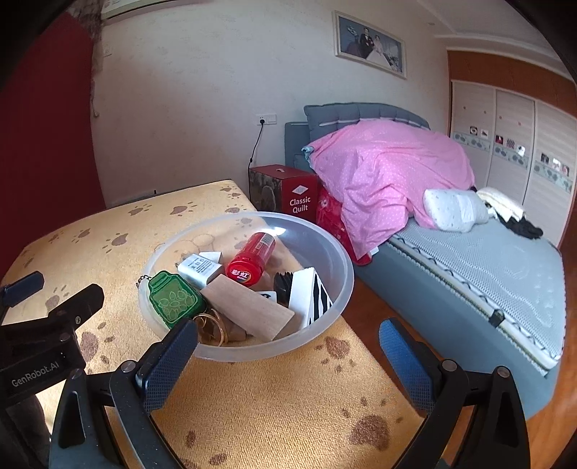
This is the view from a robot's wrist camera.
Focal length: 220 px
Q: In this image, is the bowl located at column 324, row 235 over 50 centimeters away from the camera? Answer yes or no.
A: no
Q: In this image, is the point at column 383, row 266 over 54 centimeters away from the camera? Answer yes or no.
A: yes
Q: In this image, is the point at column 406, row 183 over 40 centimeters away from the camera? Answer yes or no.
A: yes
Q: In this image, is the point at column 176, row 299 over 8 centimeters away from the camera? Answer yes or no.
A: yes
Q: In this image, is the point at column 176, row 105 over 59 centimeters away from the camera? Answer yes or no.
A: yes
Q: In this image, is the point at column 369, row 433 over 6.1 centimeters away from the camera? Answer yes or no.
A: yes
